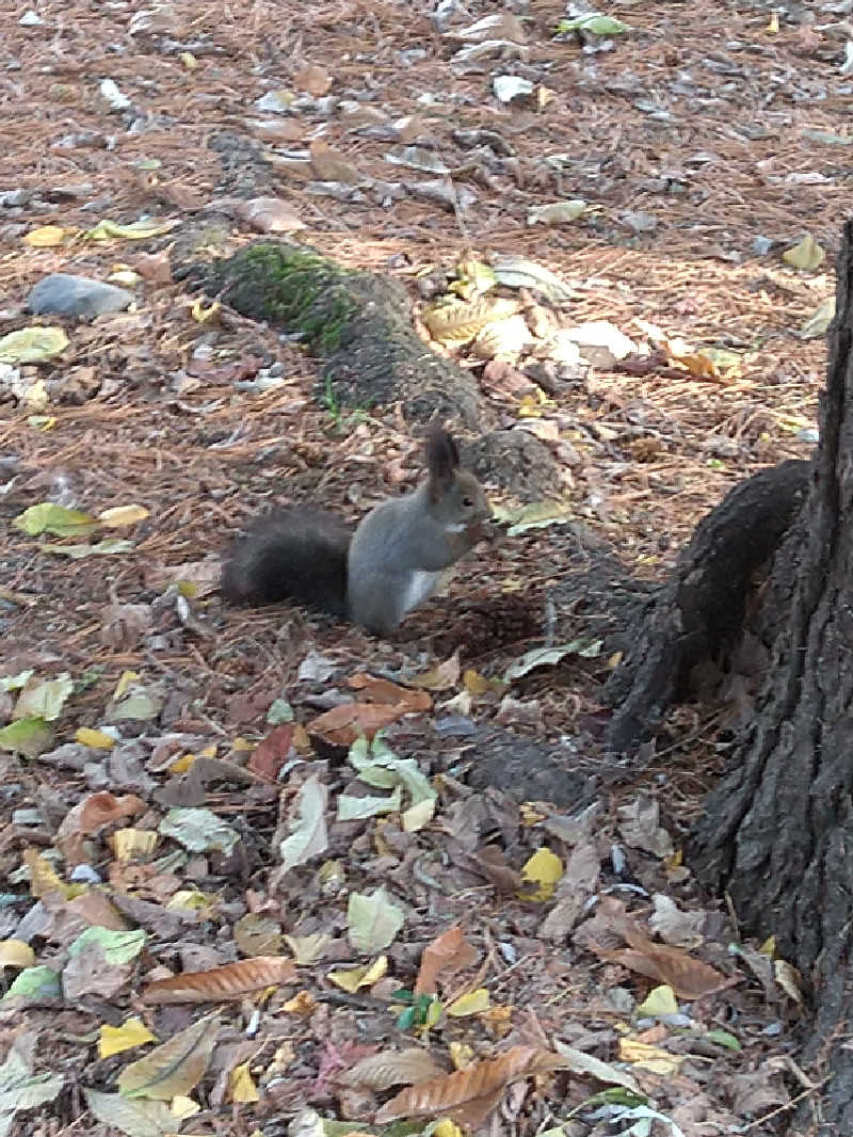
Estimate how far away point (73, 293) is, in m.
3.803
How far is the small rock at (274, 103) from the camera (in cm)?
490.6
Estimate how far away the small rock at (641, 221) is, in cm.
427.7
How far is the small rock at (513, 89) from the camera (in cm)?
499.2
